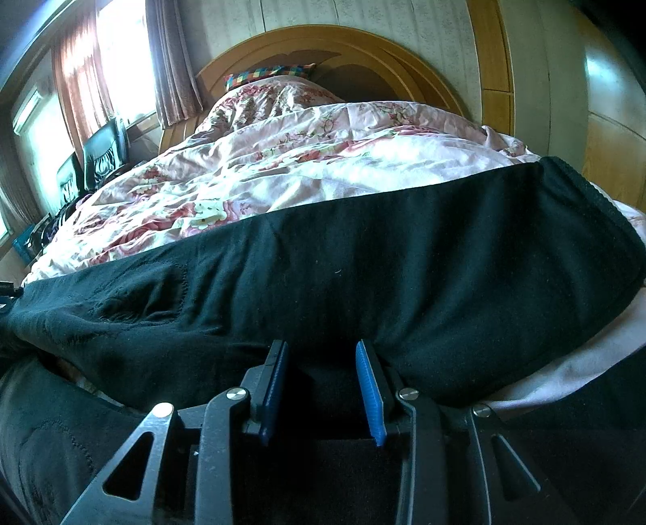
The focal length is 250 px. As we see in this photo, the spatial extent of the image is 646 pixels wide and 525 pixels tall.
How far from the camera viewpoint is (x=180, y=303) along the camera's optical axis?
158 millimetres

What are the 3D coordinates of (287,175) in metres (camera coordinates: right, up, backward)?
(-0.035, 0.113, -0.246)

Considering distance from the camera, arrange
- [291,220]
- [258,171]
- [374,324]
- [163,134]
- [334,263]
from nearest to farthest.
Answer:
[374,324] → [334,263] → [291,220] → [258,171] → [163,134]

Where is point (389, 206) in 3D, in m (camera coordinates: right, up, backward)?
(0.046, 0.051, -0.158)

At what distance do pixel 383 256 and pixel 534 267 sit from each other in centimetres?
8.8

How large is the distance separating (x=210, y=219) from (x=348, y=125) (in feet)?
1.151

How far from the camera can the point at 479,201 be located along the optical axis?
5.03 inches

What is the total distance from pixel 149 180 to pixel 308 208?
52.1 cm

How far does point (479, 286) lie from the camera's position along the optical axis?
0.345 feet

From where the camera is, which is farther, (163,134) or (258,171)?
(163,134)

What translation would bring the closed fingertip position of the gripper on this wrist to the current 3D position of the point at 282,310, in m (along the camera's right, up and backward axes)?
(-0.022, 0.021, -0.007)

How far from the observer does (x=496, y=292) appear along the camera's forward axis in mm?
100

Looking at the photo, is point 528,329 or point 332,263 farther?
point 332,263

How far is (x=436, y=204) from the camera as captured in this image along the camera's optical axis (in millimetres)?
139

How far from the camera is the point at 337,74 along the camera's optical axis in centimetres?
113.3

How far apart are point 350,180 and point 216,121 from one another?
110.5cm

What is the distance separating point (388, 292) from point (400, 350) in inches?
1.30

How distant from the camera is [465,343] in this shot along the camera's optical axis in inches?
3.68

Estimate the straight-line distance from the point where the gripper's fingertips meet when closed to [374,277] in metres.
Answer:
0.049

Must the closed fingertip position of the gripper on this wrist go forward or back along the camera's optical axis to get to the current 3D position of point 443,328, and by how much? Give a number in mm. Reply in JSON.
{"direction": "back", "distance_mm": 24}

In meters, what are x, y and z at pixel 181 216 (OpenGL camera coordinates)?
(-0.174, 0.081, -0.267)

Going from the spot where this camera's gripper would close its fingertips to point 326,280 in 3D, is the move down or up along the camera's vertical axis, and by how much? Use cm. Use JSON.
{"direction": "up", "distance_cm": 3.7}

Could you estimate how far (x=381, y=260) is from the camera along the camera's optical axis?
0.140m

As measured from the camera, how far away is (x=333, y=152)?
296 millimetres

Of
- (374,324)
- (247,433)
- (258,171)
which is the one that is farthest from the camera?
(258,171)

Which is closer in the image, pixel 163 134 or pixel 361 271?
pixel 361 271

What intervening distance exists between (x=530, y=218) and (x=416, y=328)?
9.7cm
